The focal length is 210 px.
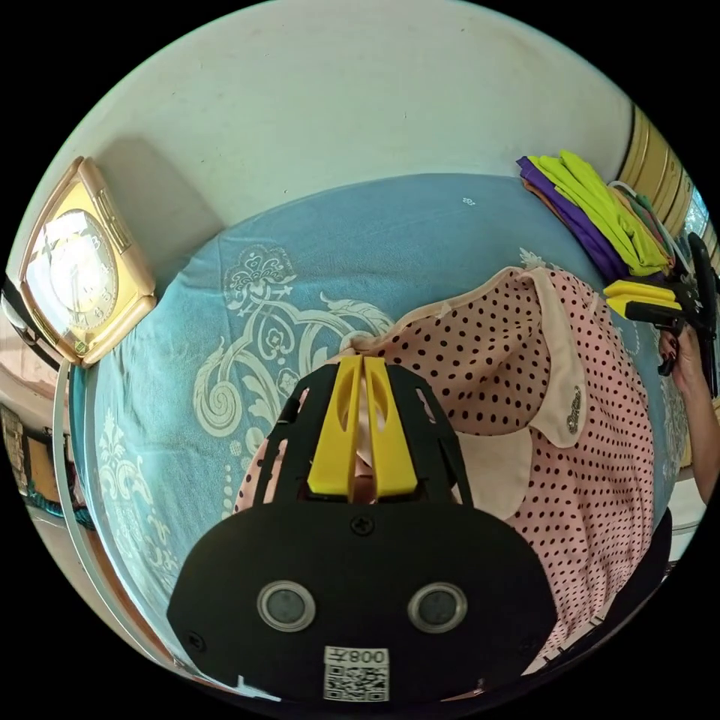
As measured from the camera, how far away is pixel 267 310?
0.793 feet

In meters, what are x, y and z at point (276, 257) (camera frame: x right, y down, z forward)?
(-0.129, -0.162, 0.270)

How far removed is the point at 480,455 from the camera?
0.174 m

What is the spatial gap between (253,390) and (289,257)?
0.629 ft

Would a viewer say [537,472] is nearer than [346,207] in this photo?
Yes

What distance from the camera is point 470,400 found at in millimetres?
183

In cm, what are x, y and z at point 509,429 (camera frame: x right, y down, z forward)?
(14.4, 6.1, 17.3)

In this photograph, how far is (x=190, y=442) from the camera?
193mm

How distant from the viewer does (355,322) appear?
229 millimetres

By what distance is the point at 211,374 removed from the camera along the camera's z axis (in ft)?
0.718

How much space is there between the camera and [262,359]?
0.221m

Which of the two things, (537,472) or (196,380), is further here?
(196,380)

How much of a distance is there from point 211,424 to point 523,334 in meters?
0.379

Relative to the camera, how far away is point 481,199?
0.302 metres

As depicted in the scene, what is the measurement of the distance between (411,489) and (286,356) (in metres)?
0.195

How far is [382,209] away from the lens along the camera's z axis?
0.958ft

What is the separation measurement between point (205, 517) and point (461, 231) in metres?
0.529

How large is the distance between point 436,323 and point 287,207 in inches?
13.86

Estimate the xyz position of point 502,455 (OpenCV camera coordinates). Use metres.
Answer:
(0.134, 0.085, 0.167)

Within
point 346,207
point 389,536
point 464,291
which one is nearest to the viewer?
point 389,536

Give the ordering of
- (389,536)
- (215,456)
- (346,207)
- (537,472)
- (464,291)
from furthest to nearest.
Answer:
1. (346,207)
2. (464,291)
3. (215,456)
4. (537,472)
5. (389,536)

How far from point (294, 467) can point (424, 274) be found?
0.256 metres

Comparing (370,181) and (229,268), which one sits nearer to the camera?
(229,268)
